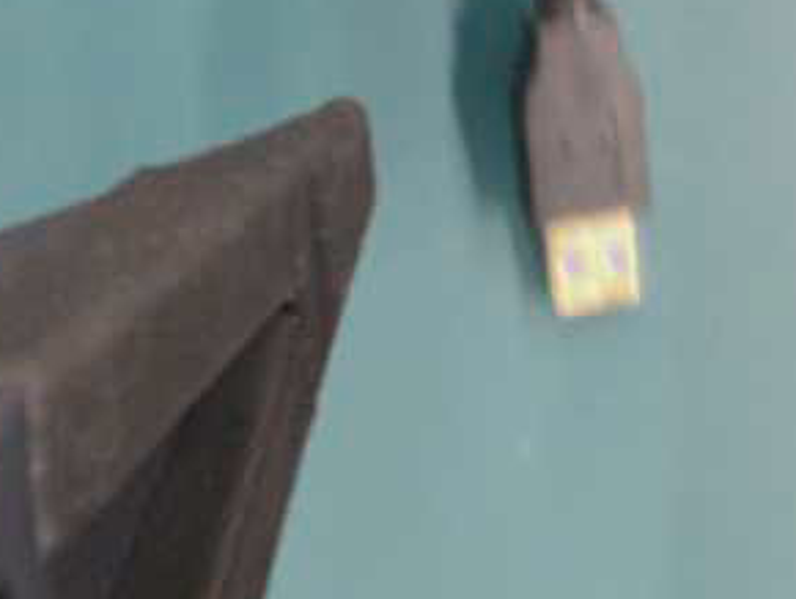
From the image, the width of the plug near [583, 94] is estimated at 1.6 centimeters.
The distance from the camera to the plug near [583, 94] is 22.8 centimeters.
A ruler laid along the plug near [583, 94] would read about 4.3 centimeters.
